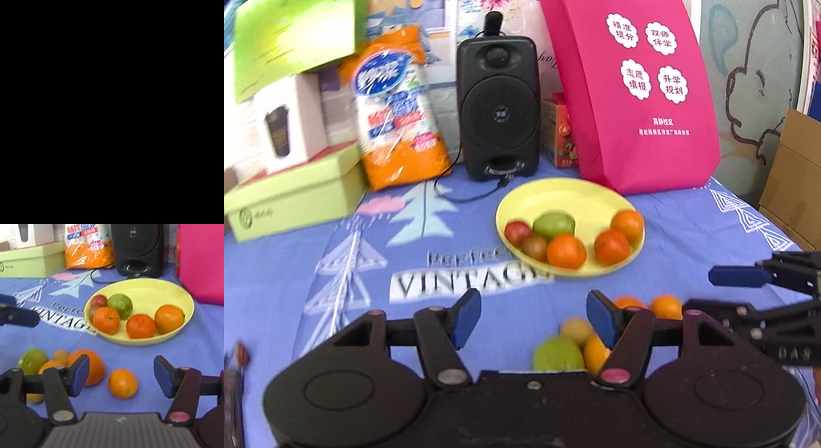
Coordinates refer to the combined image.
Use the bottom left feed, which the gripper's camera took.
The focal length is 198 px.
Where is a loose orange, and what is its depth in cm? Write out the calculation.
Pixel: (122, 384)
Opposite edges: (108, 383), (138, 383)
Span in the image = 138 − 108 = 30 px
Physical span ≈ 3.1 cm
Distance from the camera = focal length × physical span / span in the image = 198 × 3.1 / 30 = 20.5 cm
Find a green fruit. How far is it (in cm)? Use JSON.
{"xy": [120, 306], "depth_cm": 31.1}
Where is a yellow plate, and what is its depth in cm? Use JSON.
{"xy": [182, 297], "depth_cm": 34.9}
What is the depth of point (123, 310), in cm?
31.2
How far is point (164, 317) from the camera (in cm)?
27.1
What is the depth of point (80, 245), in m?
0.53
